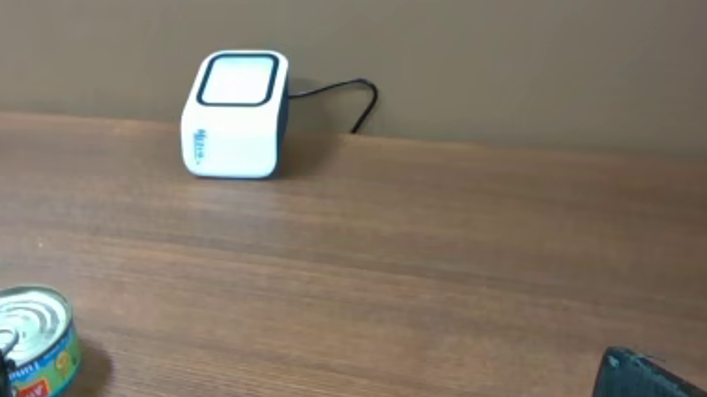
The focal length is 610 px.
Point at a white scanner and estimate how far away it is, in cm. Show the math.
Pixel: (234, 115)
Opposite edges: (182, 115), (287, 115)
Size in the image = 287 - 182 = 105 px
Real size ≈ 9.6 cm
Distance = focal length * real size / size in the image = 610 * 9.6 / 105 = 55.8 cm
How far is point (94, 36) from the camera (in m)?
0.693
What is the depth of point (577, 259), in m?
0.431
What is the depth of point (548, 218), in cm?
48.1
